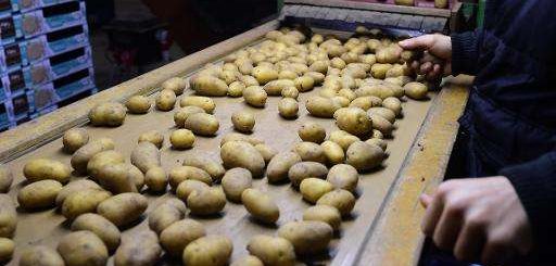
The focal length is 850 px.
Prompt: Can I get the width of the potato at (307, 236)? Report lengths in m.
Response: 0.05

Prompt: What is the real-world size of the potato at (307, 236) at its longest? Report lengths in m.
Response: 0.09

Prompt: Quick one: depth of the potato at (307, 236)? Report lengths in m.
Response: 1.34

